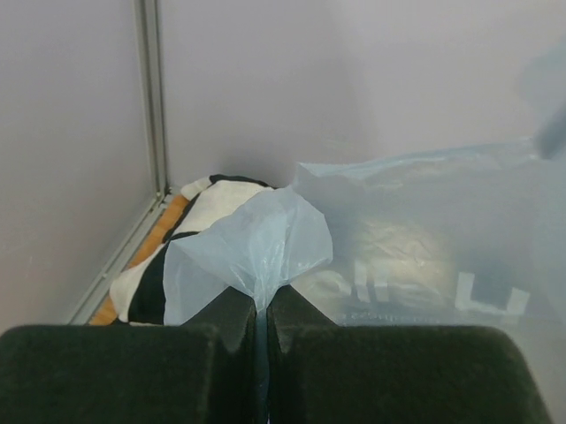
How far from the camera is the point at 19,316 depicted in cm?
53.9

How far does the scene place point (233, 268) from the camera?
0.110 metres

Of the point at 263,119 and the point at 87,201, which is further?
the point at 263,119

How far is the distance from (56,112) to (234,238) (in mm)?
472

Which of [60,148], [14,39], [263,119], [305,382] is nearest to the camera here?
[305,382]

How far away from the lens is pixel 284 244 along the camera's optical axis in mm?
119

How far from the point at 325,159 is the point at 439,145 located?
0.195 m

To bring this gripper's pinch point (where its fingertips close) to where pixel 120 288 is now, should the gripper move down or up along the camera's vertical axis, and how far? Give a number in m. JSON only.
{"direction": "down", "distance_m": 0.099}

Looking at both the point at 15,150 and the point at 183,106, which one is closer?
the point at 15,150

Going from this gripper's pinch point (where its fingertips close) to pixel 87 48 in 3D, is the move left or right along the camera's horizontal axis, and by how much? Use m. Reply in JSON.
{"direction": "left", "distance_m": 0.253}

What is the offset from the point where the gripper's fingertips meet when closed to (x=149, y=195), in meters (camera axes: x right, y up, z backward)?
(-0.294, 0.057, -0.697)

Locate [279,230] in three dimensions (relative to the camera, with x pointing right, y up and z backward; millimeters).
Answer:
(-1, -6, -125)

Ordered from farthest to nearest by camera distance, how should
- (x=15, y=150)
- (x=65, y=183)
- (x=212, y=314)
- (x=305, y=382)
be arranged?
(x=65, y=183)
(x=15, y=150)
(x=212, y=314)
(x=305, y=382)

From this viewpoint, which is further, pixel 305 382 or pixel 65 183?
pixel 65 183

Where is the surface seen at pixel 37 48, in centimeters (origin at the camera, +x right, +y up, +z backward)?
(-27.8, 18.6, -41.5)

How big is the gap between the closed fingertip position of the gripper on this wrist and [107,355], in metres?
0.117

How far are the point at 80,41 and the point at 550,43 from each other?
1.965 feet

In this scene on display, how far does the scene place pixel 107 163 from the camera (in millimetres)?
634

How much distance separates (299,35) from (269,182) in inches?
12.12

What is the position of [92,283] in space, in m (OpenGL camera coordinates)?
(-0.367, -0.137, -0.712)

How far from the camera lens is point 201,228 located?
58.7 centimetres

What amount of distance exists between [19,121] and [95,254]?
1.085 ft

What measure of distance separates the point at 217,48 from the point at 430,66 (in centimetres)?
32.4

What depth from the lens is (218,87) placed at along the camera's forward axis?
2.154 ft

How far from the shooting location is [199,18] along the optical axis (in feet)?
1.900

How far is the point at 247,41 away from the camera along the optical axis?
0.588m

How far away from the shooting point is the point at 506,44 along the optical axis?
50.9 cm
